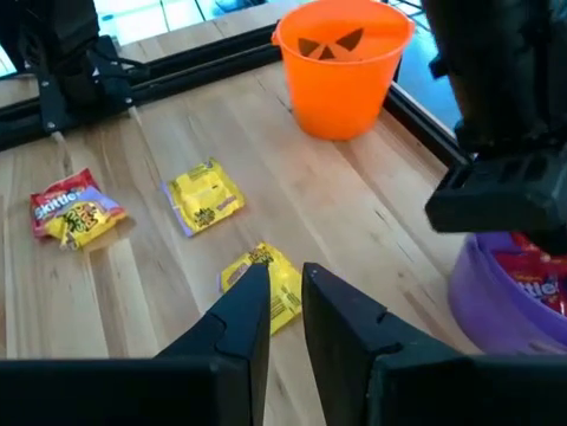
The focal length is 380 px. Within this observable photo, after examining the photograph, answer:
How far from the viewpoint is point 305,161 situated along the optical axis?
1.529ft

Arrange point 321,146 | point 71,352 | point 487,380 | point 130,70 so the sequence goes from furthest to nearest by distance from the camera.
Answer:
1. point 130,70
2. point 321,146
3. point 71,352
4. point 487,380

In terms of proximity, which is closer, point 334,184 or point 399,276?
point 399,276

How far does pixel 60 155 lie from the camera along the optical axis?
0.48m

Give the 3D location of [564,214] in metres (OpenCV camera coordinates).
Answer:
(0.118, 0.001, 0.170)

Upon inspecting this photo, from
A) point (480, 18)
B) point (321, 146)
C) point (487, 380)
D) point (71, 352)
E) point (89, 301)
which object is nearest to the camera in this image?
point (487, 380)

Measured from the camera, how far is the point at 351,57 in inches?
20.36

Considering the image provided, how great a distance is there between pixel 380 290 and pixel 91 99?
44.0 centimetres

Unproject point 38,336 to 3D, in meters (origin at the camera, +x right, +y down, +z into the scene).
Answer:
(-0.229, 0.115, 0.339)

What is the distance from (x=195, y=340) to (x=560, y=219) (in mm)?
166

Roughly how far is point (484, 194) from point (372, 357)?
0.14 meters

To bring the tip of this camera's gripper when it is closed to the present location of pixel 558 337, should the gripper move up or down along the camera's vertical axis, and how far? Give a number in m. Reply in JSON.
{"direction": "down", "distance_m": 0.058}

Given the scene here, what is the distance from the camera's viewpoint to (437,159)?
18.27 inches

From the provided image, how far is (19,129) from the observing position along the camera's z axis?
1.598 feet

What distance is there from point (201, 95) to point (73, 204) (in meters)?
0.24

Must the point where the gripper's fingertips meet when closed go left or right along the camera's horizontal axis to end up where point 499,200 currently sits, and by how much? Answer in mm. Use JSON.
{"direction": "right", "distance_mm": 91}

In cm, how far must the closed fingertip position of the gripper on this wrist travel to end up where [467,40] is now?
15.9

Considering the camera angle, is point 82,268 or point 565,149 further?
point 82,268

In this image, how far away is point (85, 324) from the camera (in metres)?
0.34

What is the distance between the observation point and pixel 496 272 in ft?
0.82

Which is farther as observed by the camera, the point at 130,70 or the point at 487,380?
the point at 130,70

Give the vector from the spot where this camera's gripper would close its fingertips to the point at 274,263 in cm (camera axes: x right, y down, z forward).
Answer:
(-1.1, 2.8, 25.0)

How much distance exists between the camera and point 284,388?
31.4cm

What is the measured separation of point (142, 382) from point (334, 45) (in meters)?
0.54

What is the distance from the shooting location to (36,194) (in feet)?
1.39

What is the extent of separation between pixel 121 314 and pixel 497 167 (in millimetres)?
325

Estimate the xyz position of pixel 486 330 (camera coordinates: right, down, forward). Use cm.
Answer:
(15.5, 9.1, 30.6)
